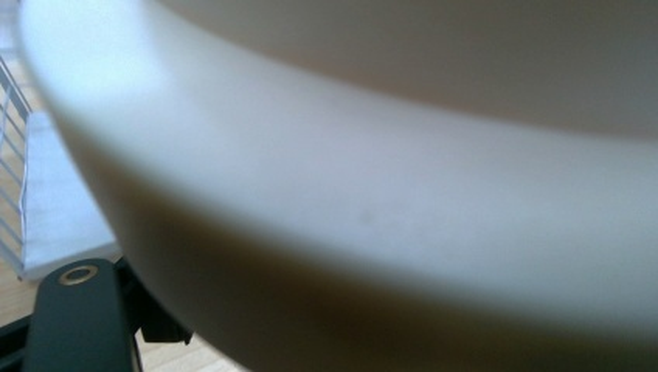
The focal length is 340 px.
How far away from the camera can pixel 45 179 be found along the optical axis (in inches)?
8.55

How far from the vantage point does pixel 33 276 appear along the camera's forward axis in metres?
0.177

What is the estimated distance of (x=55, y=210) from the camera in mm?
201

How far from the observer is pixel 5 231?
0.197 m

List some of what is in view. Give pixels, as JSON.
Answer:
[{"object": "cup", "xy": [388, 192]}]

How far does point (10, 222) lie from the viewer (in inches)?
7.91
